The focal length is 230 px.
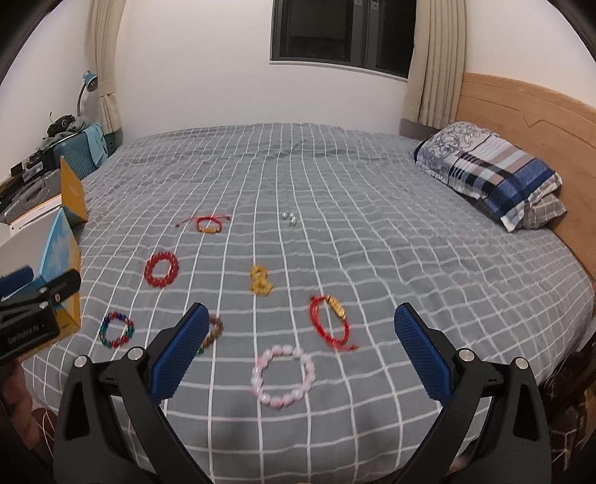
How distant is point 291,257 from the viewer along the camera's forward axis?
1.252ft

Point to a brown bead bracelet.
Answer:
(214,329)

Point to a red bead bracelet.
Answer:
(161, 269)

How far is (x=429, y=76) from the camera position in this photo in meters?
0.863

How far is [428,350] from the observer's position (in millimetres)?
71

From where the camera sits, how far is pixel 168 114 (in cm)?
99.4

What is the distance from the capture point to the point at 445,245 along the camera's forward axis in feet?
1.359

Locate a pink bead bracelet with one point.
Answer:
[283,375]

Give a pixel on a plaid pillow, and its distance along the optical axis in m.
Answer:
[491,175], 0.535 m

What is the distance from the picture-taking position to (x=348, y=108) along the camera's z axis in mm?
1116

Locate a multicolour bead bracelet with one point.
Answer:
[117,330]

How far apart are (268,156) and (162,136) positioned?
0.717 meters

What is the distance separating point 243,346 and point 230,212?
0.327 meters

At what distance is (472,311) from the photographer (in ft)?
0.950

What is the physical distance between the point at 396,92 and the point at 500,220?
981 millimetres

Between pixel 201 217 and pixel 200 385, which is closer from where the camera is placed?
pixel 200 385

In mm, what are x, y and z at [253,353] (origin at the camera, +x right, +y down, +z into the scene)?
(-59, 128, 237)

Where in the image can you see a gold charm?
[330,320]

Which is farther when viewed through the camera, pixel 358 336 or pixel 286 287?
pixel 286 287

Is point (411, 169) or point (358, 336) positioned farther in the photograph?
point (411, 169)

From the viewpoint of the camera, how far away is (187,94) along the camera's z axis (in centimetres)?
95.3

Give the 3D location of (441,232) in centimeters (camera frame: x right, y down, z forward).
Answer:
(31.0, -2.1, 45.5)

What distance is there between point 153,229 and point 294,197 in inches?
14.16
